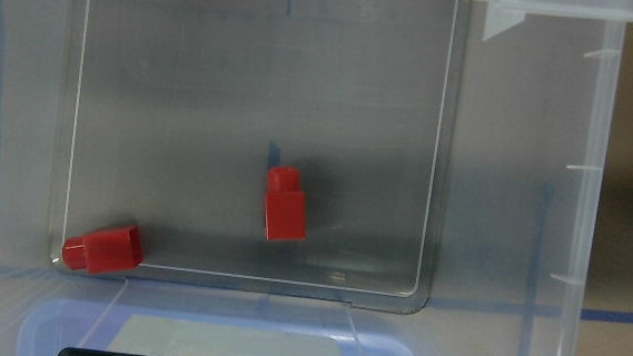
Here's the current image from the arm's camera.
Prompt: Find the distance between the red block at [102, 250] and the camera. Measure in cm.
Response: 38.4 cm

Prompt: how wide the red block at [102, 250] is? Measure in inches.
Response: 1.2 in

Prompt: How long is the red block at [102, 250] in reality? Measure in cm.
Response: 5.7 cm

